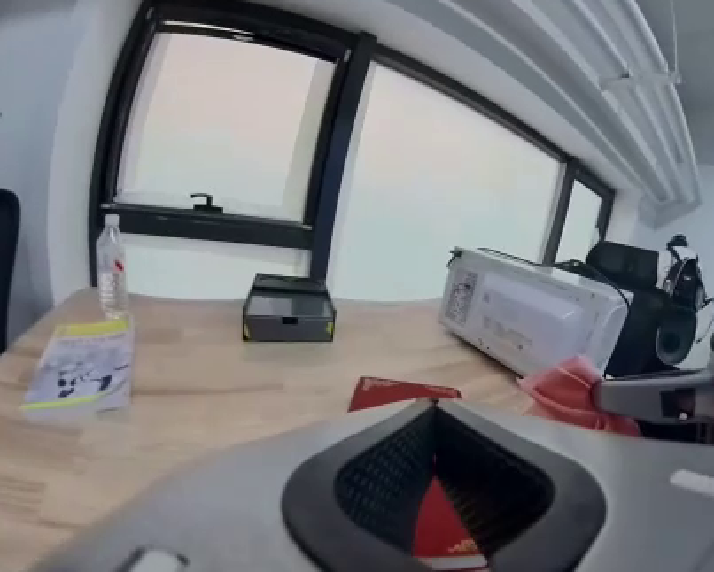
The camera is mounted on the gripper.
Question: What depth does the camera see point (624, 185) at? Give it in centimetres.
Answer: Around 152.7 cm.

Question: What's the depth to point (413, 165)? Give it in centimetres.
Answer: I'd estimate 122.8 cm.

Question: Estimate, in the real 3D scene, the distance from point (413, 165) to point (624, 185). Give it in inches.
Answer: That's roughly 84.2 in.

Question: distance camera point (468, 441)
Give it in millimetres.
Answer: 82 mm.

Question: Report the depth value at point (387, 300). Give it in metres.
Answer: That's 1.402 m.

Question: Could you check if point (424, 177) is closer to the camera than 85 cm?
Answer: no

